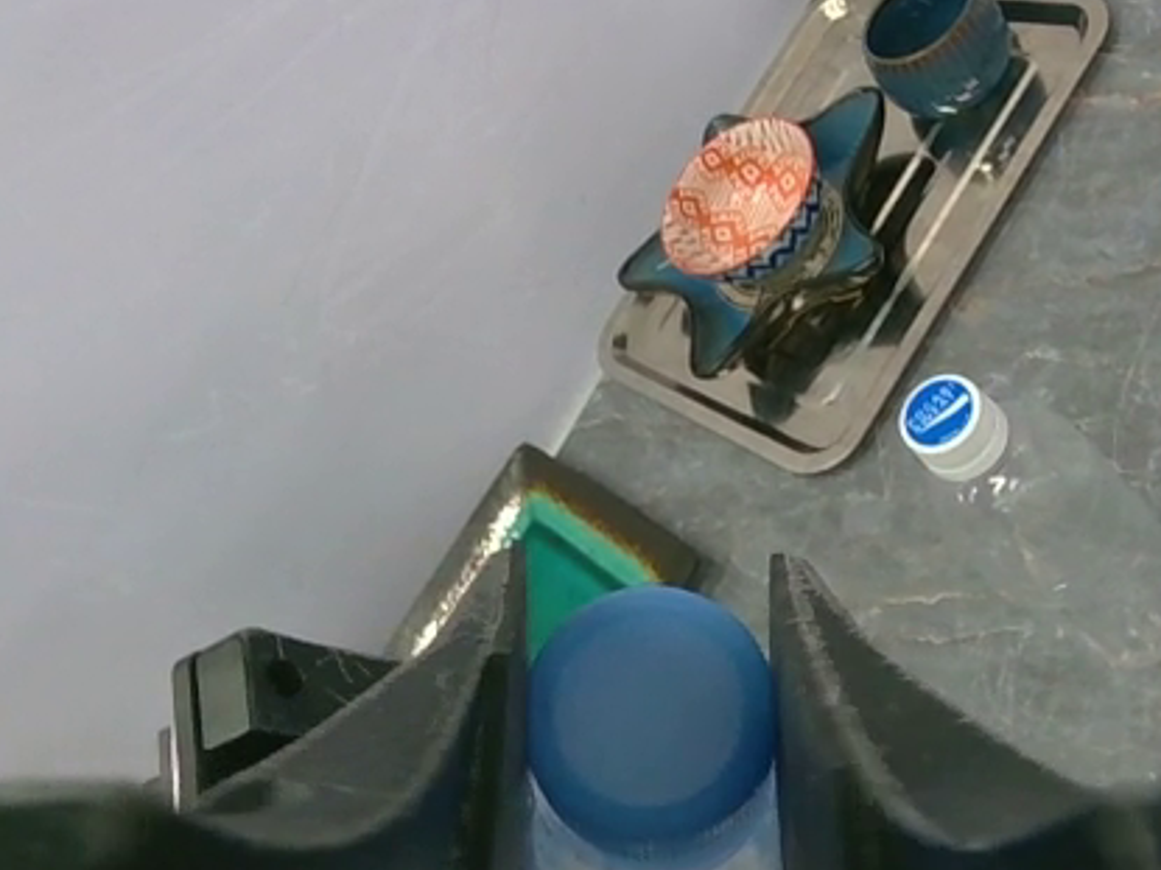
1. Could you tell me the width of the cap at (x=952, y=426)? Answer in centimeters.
3.6 cm
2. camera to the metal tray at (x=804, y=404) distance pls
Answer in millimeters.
679 mm
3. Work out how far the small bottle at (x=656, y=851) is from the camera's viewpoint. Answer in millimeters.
127 mm
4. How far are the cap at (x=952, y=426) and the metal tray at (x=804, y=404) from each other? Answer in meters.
0.324 m
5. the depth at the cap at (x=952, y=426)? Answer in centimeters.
35.6 cm
